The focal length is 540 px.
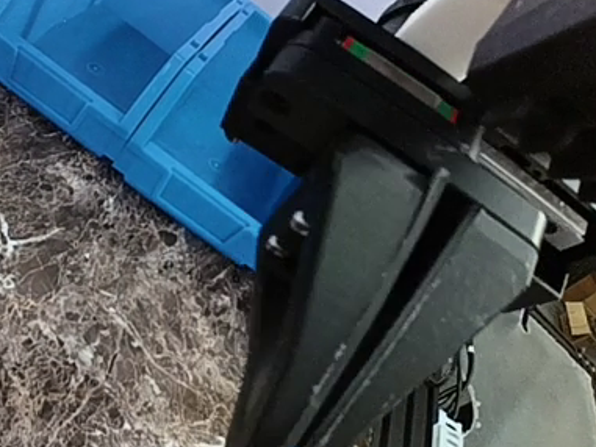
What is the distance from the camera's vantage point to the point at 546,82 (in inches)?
2.57

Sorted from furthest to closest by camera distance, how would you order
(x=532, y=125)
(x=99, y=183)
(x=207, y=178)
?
(x=207, y=178) > (x=99, y=183) > (x=532, y=125)

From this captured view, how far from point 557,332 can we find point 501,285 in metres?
0.921

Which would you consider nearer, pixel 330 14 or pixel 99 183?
pixel 330 14

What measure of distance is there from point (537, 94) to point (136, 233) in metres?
0.373

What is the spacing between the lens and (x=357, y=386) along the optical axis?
0.102m

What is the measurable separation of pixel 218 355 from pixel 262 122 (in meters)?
0.284

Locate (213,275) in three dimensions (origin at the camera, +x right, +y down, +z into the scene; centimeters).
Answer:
(-6.9, 4.3, 43.7)

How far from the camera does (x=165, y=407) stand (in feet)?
1.102

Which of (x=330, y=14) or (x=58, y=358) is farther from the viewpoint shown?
(x=58, y=358)

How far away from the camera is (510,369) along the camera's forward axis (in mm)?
685

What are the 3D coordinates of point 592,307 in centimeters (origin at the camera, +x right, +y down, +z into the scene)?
(208.7, 60.6, 339.9)

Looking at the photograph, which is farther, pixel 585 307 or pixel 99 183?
pixel 585 307

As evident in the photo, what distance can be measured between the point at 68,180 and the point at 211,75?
9.33 inches

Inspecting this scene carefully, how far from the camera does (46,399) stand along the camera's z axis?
28.3 cm

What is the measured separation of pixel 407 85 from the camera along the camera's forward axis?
0.112m

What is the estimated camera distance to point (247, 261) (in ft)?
1.415

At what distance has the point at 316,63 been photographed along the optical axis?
0.344 feet

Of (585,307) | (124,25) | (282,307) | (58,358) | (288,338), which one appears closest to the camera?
(288,338)

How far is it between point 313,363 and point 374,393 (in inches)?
0.56

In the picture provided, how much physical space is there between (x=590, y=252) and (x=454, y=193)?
50 millimetres

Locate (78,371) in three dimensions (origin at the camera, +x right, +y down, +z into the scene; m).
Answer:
(-0.136, 0.093, 0.309)

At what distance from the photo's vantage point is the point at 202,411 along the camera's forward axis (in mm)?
353
